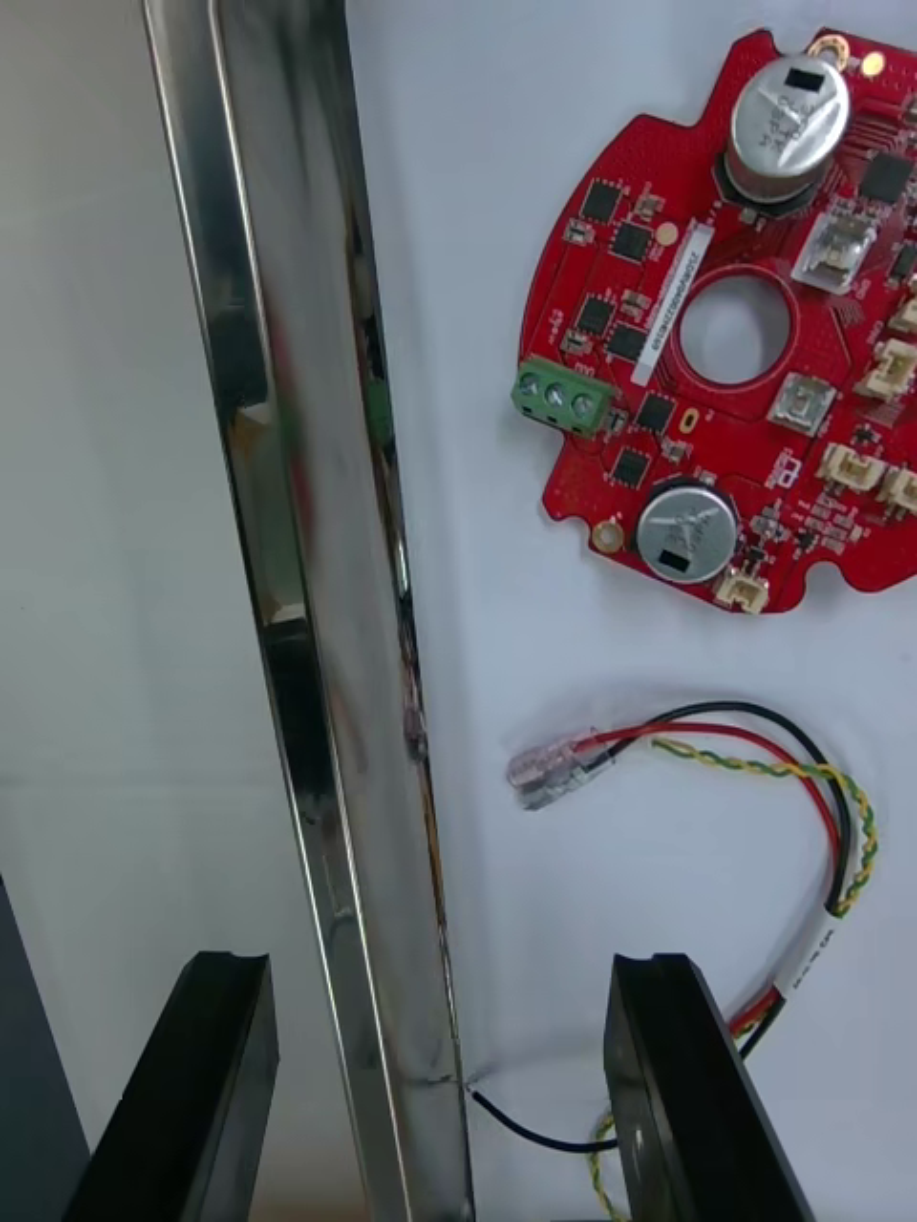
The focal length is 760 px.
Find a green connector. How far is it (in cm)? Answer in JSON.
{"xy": [545, 392], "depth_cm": 12.8}
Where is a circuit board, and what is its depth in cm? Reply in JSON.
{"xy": [816, 180], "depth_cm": 11.6}
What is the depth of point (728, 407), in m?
0.13
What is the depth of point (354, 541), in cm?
14.3
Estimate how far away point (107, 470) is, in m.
0.16
